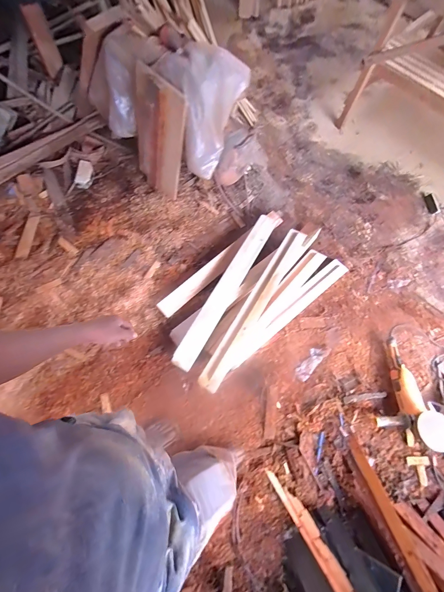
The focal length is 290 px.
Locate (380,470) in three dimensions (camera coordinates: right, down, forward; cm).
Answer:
(67.4, 74.5, 121.6)

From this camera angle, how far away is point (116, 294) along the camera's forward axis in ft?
4.903

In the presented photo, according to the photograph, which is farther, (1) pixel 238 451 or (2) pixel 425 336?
(2) pixel 425 336

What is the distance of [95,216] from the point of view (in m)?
1.687

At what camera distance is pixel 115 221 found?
66.46 inches

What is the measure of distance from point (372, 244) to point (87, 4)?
8.193 ft

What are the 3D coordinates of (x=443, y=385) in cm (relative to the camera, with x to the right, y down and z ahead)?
(104.2, 42.2, 134.6)

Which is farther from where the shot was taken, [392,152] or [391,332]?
[392,152]

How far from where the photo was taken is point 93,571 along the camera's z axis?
9.20 inches

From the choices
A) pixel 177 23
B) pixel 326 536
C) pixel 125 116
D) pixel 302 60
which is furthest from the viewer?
pixel 302 60

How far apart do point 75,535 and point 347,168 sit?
85.91 inches

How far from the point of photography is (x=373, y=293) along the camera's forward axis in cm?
159.2

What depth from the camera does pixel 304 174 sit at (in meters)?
1.847

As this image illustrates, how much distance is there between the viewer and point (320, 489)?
47.26 inches

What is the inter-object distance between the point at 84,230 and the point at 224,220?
0.814 meters

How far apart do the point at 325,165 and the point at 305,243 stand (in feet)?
2.117

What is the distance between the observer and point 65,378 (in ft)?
4.372

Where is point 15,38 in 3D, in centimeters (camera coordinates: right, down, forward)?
(-123.0, -153.2, 169.8)

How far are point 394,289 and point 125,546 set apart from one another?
1.753m

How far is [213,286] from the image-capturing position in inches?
57.48

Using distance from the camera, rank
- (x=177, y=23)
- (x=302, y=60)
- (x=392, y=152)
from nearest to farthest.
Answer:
(x=177, y=23), (x=392, y=152), (x=302, y=60)

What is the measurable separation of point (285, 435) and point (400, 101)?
2.064 m

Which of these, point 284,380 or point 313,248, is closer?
point 284,380
